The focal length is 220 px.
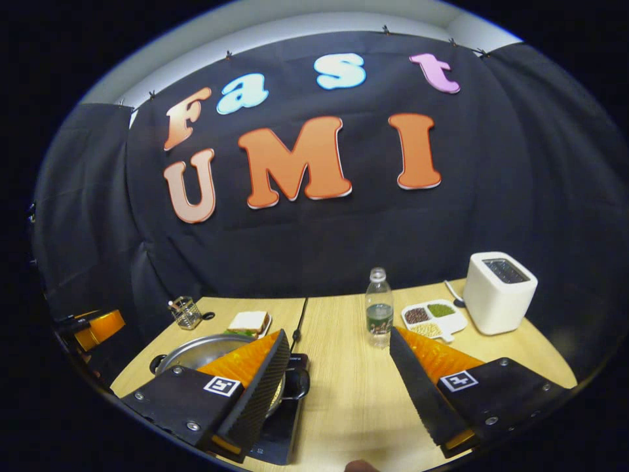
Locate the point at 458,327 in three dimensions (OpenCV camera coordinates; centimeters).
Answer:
(32.9, 24.2, 35.6)

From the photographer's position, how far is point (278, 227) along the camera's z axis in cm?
69.1

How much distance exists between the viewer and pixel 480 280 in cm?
36.8

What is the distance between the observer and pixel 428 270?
2.210 ft

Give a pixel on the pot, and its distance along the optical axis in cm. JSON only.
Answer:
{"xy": [195, 354], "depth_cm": 34.0}

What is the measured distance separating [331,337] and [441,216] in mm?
562

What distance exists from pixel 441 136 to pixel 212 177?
2.671 feet

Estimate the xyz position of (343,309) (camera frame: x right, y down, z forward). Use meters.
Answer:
(0.082, 0.248, 0.587)

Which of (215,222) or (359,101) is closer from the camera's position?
(359,101)

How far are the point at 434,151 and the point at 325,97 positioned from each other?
42.2cm

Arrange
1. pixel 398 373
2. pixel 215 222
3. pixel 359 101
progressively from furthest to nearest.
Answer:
pixel 215 222
pixel 359 101
pixel 398 373

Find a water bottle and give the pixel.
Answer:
[379, 308]

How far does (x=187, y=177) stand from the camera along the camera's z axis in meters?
0.67

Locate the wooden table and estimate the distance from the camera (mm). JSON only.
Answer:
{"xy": [360, 387], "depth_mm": 293}

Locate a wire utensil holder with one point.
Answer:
(184, 312)

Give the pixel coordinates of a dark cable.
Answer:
(296, 335)

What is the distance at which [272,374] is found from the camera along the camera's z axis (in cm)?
9.6

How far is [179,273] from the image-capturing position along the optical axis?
799mm

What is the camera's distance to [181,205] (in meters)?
0.69

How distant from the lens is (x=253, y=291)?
0.77 meters

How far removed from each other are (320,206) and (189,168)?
53.2cm

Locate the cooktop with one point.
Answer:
(281, 429)

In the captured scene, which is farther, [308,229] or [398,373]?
[308,229]
